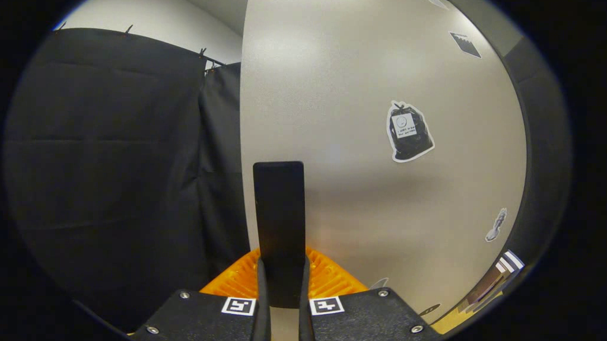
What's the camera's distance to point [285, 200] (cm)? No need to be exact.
11
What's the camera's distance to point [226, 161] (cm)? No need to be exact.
74
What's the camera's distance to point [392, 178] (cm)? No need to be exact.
14
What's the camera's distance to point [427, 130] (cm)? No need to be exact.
13
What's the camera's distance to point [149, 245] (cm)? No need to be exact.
50
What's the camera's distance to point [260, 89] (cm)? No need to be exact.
15
